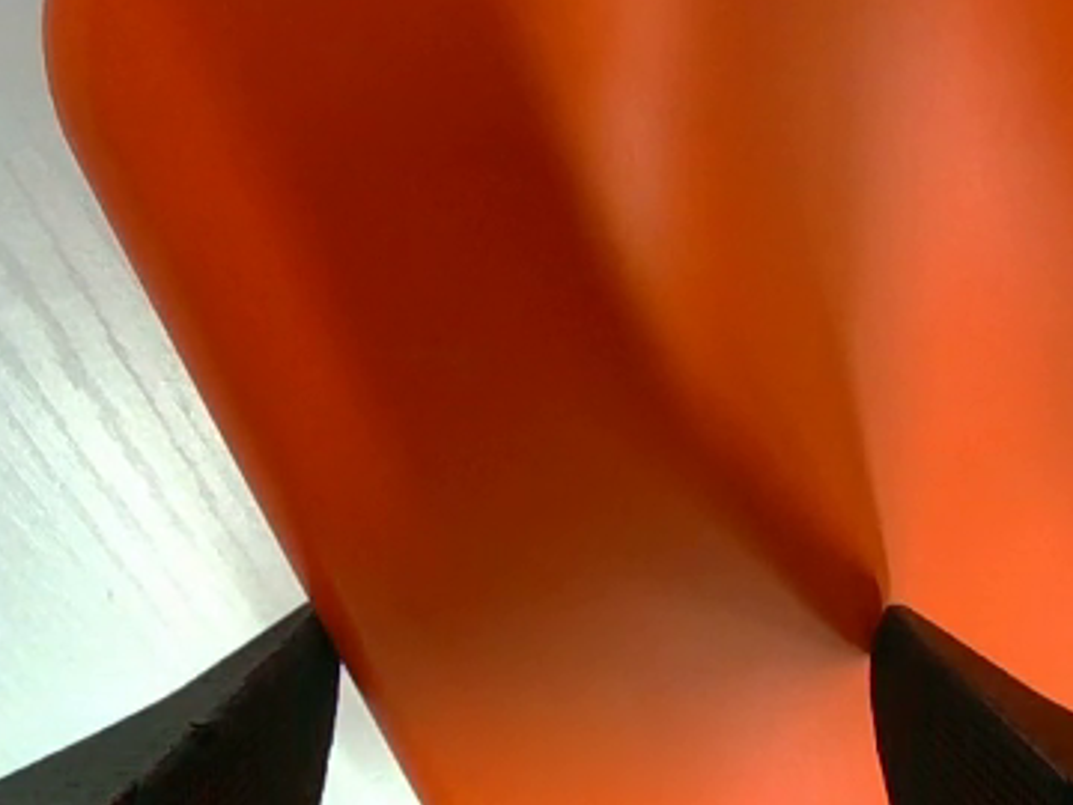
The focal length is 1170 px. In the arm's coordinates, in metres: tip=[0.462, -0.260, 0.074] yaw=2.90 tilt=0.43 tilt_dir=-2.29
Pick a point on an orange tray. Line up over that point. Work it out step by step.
Orange tray: at (707, 210)
Going straight down, the gripper lands at: (602, 626)
Error right in the image ≈ 0.009 m
Error up in the image ≈ 0.056 m
Image right, in the arm's axes = (cos(yaw), sin(yaw)) = (cos(2.90), sin(2.90)) = (-0.971, 0.239)
Image up, in the arm's axes = (-sin(yaw), cos(yaw)) = (-0.239, -0.971)
Move = error right * image right + error up * image up = 0.009 * (-0.971, 0.239) + 0.056 * (-0.239, -0.971) = (-0.022, -0.052) m
Goal = tip + move = (0.462, -0.260) + (-0.022, -0.052) = (0.440, -0.312) m
Length of the move = sqrt((-0.022)^2 + (-0.052)^2) = 0.056 m
Lined up before moving (within 0.02 m)? 0.056 >= 0.02, so no
